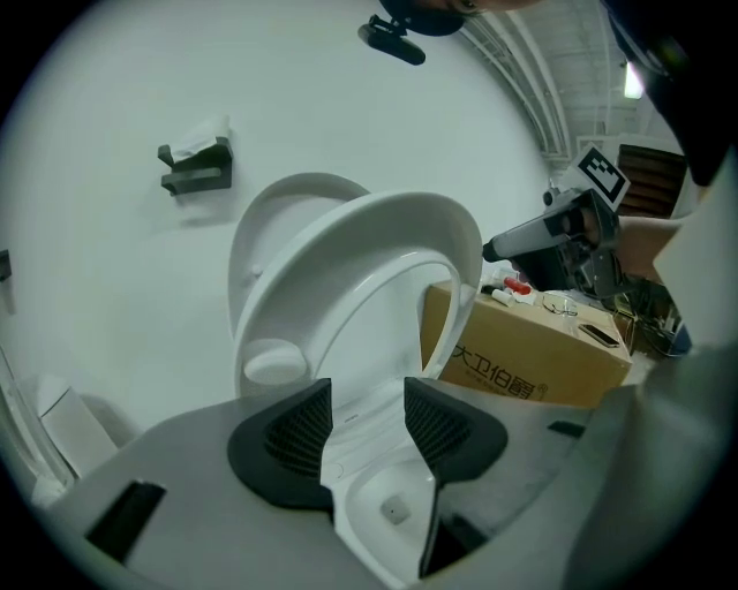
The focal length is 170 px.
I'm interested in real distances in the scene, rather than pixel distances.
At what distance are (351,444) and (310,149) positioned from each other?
76.8cm

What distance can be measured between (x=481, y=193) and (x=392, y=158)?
684mm

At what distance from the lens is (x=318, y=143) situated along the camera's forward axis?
0.402 meters

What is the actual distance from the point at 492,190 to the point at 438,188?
24.60 inches

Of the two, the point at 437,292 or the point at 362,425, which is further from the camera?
the point at 437,292

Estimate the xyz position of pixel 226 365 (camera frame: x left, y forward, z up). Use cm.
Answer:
(45.4, 44.0, -22.8)

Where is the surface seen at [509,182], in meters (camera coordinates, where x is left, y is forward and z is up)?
(-1.143, 1.039, 0.919)

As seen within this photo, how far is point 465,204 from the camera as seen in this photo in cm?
79.4

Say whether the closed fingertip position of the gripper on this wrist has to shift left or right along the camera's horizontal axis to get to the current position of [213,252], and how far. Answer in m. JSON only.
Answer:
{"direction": "left", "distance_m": 0.411}

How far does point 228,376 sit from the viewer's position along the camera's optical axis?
0.447 meters

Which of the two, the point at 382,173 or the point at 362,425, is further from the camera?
the point at 382,173

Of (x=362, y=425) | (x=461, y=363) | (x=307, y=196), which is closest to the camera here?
(x=307, y=196)

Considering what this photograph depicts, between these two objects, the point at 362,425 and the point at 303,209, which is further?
the point at 362,425

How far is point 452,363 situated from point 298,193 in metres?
0.850

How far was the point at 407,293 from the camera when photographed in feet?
1.360

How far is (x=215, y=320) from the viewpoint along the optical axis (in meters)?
0.397

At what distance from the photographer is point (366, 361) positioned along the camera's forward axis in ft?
1.308

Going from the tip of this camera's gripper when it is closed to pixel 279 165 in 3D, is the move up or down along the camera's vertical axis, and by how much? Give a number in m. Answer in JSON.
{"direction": "up", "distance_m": 0.405}

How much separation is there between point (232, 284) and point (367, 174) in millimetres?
518

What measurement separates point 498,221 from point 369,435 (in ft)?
4.838

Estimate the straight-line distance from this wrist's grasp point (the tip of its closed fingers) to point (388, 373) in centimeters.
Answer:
37.0

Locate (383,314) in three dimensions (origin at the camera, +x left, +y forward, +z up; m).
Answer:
(-0.035, 0.413, -0.046)

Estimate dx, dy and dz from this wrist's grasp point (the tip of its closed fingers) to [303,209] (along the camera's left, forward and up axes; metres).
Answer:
(0.127, 0.177, 0.210)

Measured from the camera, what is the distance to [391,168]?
0.538 metres

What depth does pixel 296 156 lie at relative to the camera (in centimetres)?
38.7

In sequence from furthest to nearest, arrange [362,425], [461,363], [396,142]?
[461,363], [396,142], [362,425]

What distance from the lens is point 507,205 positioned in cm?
109.4
